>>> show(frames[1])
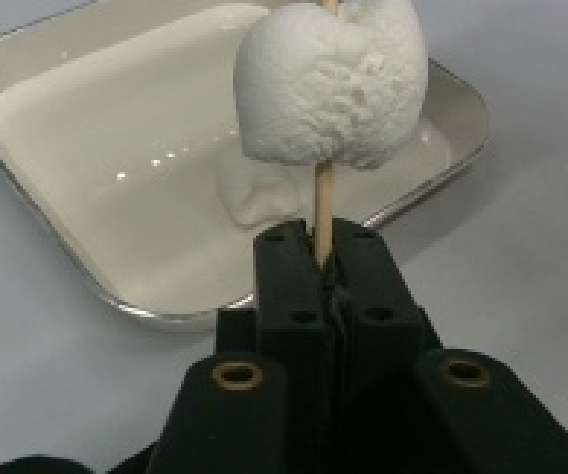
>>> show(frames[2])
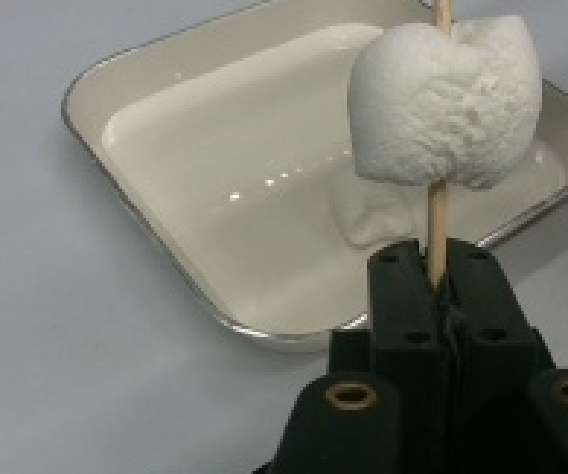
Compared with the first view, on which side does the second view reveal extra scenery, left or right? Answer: left
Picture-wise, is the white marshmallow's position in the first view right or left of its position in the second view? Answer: left
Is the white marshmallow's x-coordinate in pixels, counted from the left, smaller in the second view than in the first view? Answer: no
